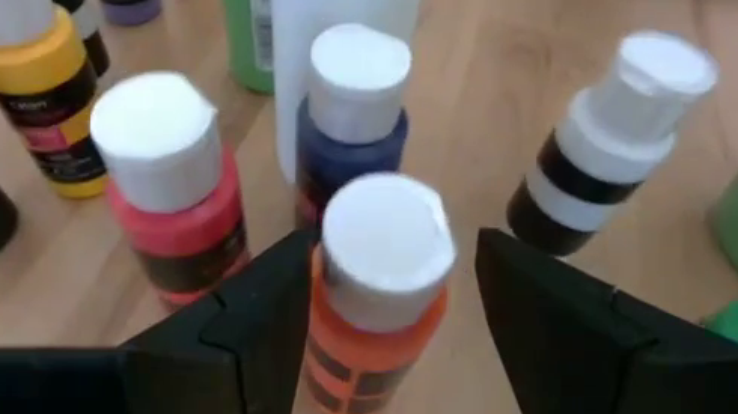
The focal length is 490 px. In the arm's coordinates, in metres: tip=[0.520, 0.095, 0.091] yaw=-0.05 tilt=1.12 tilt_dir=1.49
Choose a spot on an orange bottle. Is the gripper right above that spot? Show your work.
Orange bottle: at (378, 286)
Where the gripper would land: (392, 250)
Offset right in the image ≈ -0.005 m
Offset up in the image ≈ -0.016 m
Image right, in the arm's axes = (cos(yaw), sin(yaw)) = (cos(-0.05), sin(-0.05)) = (0.999, -0.050)
Image up, in the arm's axes = (-sin(yaw), cos(yaw)) = (0.050, 0.999)
Move = offset right × image right + offset up × image up = -0.005 × (0.999, -0.050) + (-0.016) × (0.050, 0.999) = (-0.006, -0.016) m
Goal = tip + move = (0.520, 0.095) + (-0.006, -0.016) = (0.514, 0.079) m
Distance to move = √((-0.006)² + (-0.016)²) = 0.017 m
Lined up (within 0.02 m)? 0.017 < 0.02, so yes
